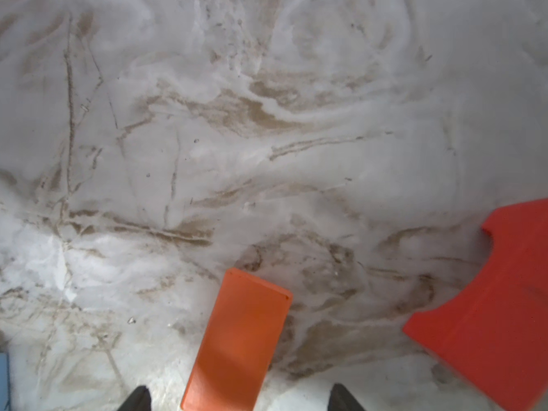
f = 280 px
If the gripper closed right now aiming at the red arch block at (530, 309), on which side of the gripper, from the camera's view, would the red arch block at (530, 309) be left behind, right or left?

right

Suppose the orange block at (238, 352) was accidentally set down in the red arch block at (530, 309)'s spot. To return it, should it go left or right in this view?

left

